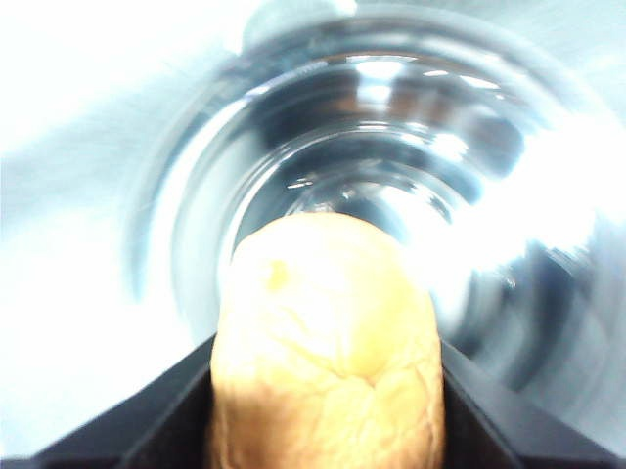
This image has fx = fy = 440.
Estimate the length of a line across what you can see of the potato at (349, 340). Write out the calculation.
Actual size ≈ 5.0 cm
Endpoints: (214, 340), (439, 340)
Size in the image = 439 − 214 = 225 px
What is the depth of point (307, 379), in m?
0.08
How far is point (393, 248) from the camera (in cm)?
11.0
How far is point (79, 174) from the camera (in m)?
0.38
